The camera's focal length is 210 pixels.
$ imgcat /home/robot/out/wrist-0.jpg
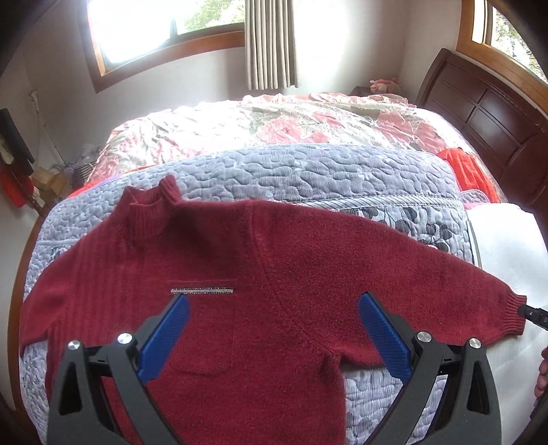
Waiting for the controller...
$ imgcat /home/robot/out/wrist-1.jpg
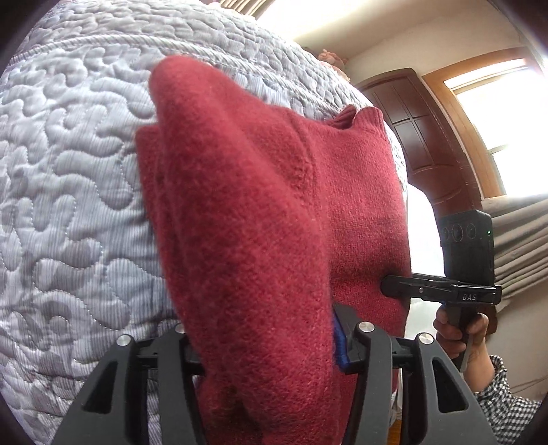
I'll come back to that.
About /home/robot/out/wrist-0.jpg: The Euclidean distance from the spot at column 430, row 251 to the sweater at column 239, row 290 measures 25 centimeters.
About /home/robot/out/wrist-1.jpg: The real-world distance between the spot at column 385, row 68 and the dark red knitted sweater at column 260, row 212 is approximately 181 centimeters.
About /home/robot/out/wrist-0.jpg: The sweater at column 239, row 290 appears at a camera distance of 22 centimeters.
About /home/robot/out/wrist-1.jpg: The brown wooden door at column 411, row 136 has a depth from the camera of 97 centimeters.
